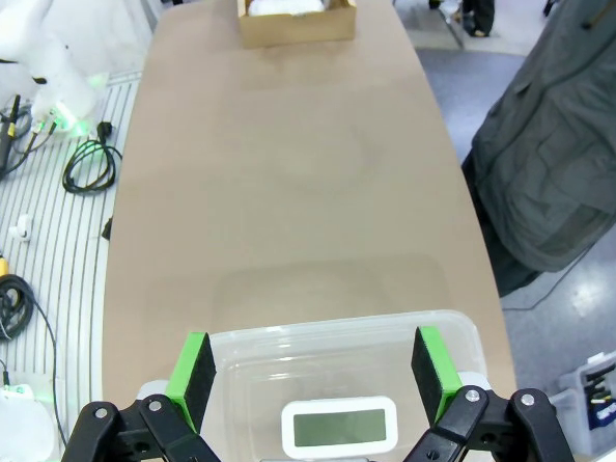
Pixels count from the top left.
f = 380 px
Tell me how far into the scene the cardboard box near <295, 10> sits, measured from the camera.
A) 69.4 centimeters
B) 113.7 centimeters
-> A) 69.4 centimeters
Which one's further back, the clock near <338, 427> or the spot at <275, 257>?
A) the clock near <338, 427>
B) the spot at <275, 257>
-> B) the spot at <275, 257>
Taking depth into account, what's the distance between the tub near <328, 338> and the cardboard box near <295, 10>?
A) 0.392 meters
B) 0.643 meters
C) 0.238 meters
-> B) 0.643 meters
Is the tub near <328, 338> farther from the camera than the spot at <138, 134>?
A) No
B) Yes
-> A) No
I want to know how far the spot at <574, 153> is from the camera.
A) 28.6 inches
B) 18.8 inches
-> B) 18.8 inches
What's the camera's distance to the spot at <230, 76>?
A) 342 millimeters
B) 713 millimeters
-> B) 713 millimeters
